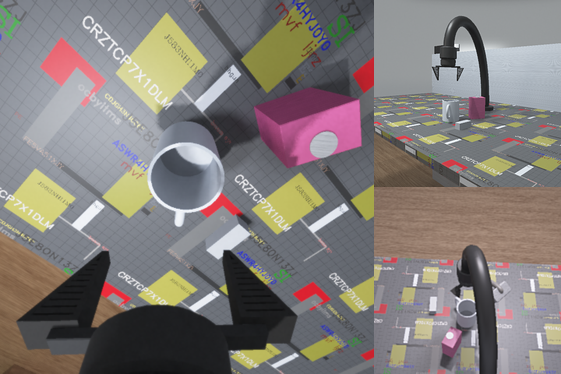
> Could you estimate how far the surface at (67, 124) is from the camera? I need it in cm.
30.3 centimetres.
> Estimate depth: the coin at pixel (323, 144). I need it in cm.
21.4 centimetres.
> I'd like the distance from the camera to the mug at pixel (185, 170). I need it in cm.
32.4 centimetres.
> Compared to the box at pixel (306, 120), how much farther from the lens is the surface at (338, 196)? I need it in cm.
13.7 centimetres.
